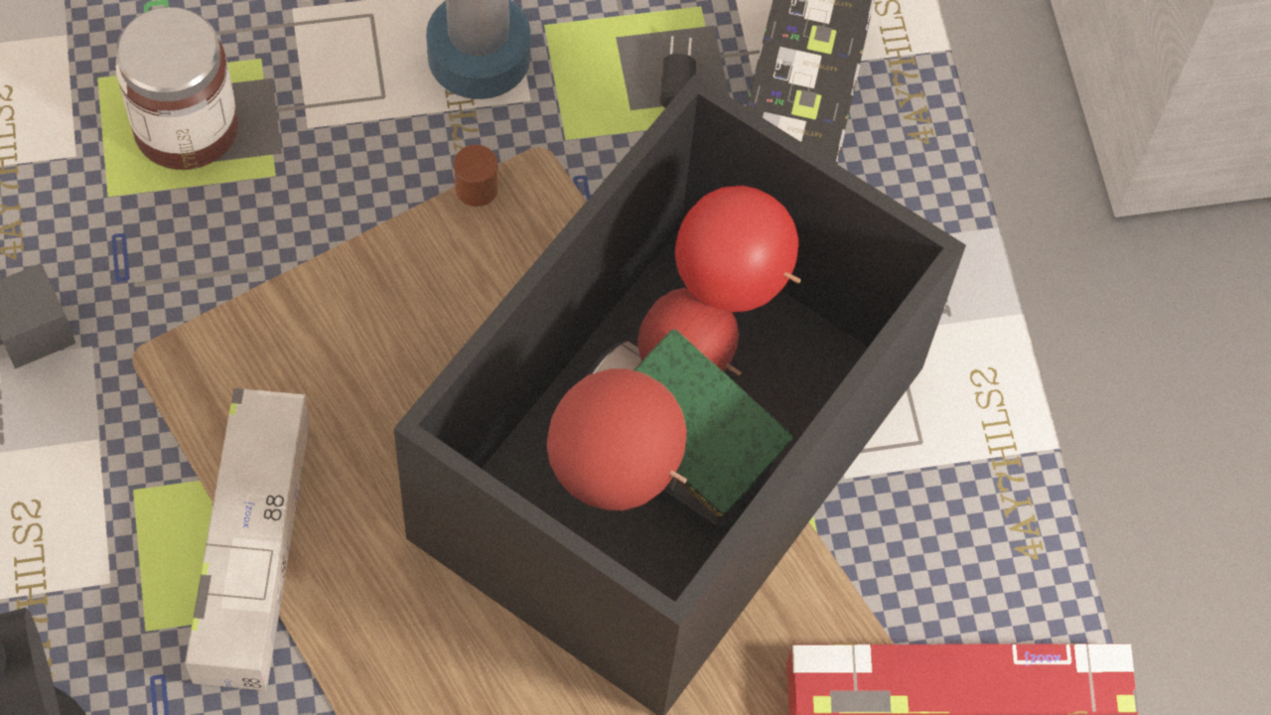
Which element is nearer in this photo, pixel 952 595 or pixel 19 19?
pixel 952 595

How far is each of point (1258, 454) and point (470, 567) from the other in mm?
1225

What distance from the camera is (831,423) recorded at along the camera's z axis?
4.473 feet

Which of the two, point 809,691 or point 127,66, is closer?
point 809,691

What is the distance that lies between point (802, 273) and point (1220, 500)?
1.008m

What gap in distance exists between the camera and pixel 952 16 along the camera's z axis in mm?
2660

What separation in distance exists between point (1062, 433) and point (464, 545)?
1139 millimetres

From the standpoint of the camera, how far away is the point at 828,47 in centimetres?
160.4

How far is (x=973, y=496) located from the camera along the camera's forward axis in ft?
5.038

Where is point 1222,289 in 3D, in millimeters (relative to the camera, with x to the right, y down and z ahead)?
(626, -72, 2520)

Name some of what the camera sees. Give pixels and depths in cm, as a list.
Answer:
- cube (32,317): 151.5 cm

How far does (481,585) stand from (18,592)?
0.949 feet

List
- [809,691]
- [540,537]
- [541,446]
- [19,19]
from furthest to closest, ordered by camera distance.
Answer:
[19,19], [541,446], [809,691], [540,537]

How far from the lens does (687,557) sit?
4.927 feet

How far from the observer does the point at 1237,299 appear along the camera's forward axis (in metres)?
2.516

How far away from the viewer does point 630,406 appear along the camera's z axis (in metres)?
1.330

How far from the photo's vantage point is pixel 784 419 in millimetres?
1548

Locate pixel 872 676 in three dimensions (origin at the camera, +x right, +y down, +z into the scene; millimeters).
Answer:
(144, 194, 1437)
